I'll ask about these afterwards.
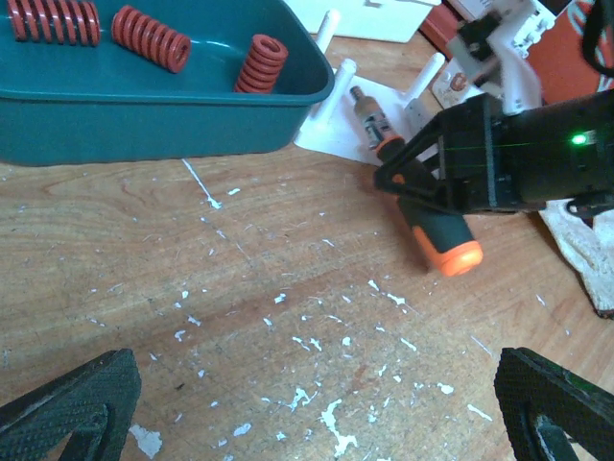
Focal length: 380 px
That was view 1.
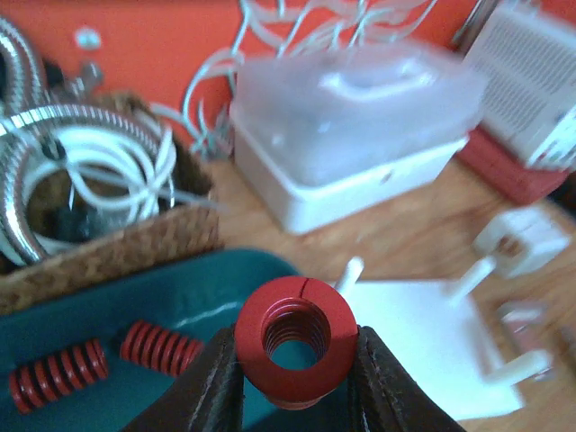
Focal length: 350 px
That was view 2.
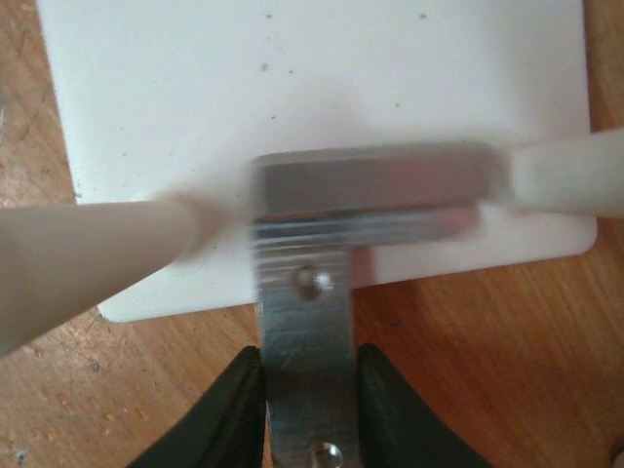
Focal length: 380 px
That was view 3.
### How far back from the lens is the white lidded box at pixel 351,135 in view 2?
12.1 inches.

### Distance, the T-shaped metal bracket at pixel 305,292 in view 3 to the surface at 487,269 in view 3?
2.2 inches.

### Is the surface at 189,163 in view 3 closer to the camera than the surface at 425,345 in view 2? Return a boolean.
True

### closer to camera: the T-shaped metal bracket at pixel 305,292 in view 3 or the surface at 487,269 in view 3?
The T-shaped metal bracket at pixel 305,292 in view 3.

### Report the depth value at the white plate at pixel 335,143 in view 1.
12.9 inches.

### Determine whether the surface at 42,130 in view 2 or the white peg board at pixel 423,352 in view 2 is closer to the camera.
The surface at 42,130 in view 2.

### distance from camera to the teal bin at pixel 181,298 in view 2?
10.6 inches.

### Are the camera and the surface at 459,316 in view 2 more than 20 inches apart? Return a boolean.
False

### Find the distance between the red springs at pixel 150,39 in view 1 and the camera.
11.3 inches.

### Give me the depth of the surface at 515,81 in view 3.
3.4 inches.

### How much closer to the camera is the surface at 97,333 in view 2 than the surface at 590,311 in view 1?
4.4 inches.

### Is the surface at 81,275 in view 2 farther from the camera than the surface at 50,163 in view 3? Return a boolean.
True

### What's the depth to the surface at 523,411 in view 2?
11.5 inches.

